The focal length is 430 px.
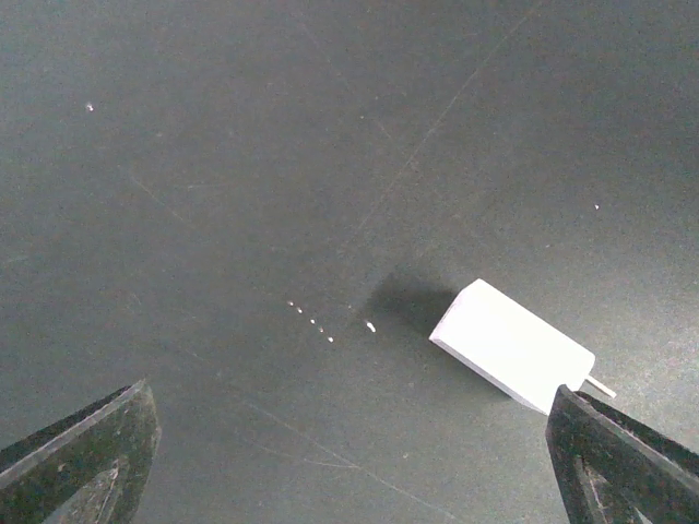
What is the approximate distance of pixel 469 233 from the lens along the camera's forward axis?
0.216m

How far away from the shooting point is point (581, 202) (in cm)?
21.4

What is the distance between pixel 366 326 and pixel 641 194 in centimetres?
15.2

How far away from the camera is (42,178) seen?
243 millimetres

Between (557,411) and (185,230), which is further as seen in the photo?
(185,230)

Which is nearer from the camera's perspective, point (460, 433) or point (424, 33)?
point (460, 433)

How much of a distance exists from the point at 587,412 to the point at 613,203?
6.58 inches

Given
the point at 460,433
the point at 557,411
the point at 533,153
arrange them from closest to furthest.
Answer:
1. the point at 557,411
2. the point at 460,433
3. the point at 533,153

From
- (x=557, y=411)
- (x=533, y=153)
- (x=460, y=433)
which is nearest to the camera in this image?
(x=557, y=411)

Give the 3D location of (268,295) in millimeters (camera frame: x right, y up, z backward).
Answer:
(-42, -15, -219)

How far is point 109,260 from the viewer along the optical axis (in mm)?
230

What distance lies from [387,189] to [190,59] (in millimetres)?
140

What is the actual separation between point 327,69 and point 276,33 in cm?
3.9

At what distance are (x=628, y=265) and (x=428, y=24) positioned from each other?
166mm

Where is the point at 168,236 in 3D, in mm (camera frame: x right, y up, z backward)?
(-98, 15, -229)

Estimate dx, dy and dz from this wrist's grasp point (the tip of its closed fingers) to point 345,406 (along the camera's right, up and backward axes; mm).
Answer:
(-3, -35, -110)

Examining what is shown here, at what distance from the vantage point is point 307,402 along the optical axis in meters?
0.208

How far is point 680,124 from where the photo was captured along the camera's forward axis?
0.709 feet

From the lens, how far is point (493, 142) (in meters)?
0.223

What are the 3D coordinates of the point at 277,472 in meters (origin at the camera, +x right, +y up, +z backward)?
(-0.035, -0.099, -0.203)

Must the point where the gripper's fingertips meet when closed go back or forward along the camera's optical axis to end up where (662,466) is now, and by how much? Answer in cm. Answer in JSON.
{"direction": "back", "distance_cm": 3.3}

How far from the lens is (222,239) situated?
22.6cm

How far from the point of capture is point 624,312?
203mm

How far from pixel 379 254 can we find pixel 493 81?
113 millimetres

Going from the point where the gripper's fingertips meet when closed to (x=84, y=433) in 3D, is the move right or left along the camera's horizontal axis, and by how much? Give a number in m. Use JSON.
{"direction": "left", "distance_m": 0.046}

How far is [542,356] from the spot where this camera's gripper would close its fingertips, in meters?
0.093

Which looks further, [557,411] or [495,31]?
[495,31]
